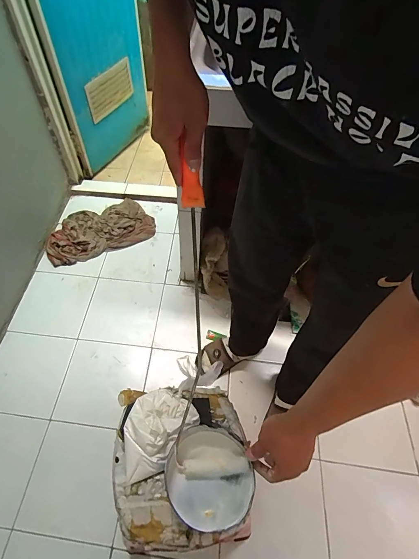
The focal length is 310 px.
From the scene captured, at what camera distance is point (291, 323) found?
1277mm

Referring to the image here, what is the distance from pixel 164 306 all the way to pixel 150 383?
1.066 ft

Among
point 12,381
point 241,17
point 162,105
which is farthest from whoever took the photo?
point 12,381

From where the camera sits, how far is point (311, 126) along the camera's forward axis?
0.375 meters

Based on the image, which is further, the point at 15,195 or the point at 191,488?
the point at 15,195

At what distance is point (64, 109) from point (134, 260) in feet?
2.631

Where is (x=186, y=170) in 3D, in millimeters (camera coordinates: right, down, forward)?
(-34, -150, 432)

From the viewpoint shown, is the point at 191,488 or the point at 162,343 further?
the point at 162,343

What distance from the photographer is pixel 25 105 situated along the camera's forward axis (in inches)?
52.41

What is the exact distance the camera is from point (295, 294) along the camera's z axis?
1277 mm

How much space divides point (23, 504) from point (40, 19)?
174.9cm

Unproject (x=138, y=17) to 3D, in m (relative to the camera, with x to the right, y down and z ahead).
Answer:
(-0.387, -1.392, 1.651)

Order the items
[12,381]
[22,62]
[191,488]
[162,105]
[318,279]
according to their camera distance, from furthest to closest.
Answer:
1. [22,62]
2. [12,381]
3. [318,279]
4. [191,488]
5. [162,105]

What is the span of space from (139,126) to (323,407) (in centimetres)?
205.5

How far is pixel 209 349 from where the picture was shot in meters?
1.165

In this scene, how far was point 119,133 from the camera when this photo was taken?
1814 mm

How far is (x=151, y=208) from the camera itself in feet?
5.302

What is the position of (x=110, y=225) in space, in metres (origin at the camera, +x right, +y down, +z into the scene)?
(-0.495, -0.266, 1.511)

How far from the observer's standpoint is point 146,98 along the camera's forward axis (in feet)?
6.214

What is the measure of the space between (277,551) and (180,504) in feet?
1.973

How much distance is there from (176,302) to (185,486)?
828mm

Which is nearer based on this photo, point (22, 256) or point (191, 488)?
point (191, 488)

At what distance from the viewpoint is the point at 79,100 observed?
1.502 m
